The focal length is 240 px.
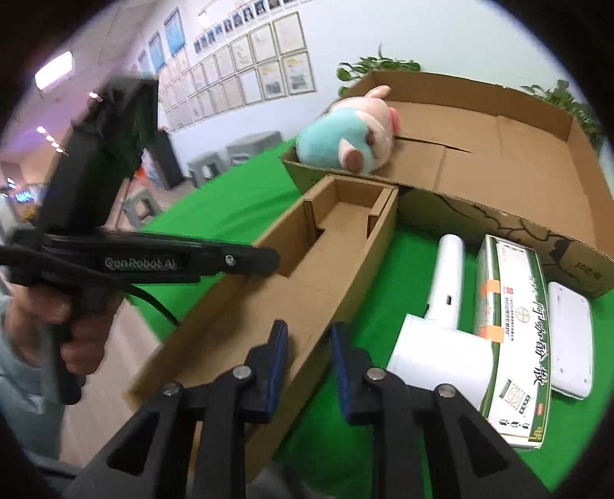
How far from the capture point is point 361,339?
16.7 cm

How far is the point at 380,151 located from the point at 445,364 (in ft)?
0.81

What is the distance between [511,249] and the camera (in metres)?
0.15

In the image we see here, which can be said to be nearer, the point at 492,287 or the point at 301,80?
the point at 492,287

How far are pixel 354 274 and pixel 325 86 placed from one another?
4.938 ft

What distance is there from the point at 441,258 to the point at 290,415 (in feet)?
0.51

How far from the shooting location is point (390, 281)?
199mm

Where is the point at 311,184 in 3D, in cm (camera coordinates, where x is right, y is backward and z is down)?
(0.2, -26.0, -9.3)

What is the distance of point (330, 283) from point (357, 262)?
33 mm

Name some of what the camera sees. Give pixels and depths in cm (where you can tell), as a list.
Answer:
- green-and-white carton (510, 307)
- white hair dryer (445, 276): 14.7 cm
- pink-and-blue plush pig (345, 138): 22.9 cm
- big shallow cardboard box (499, 172): 22.1 cm
- long narrow cardboard box (307, 276)

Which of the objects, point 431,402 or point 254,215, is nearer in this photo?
point 431,402

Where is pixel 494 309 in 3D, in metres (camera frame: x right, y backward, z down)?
(0.124, -0.119, 0.030)

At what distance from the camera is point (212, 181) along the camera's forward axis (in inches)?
19.93

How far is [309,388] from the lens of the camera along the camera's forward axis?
12.5cm

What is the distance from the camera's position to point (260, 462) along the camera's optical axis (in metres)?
0.09

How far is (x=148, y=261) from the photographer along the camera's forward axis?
9.1cm

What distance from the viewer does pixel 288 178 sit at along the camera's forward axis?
0.41 meters

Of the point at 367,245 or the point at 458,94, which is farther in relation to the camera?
the point at 458,94
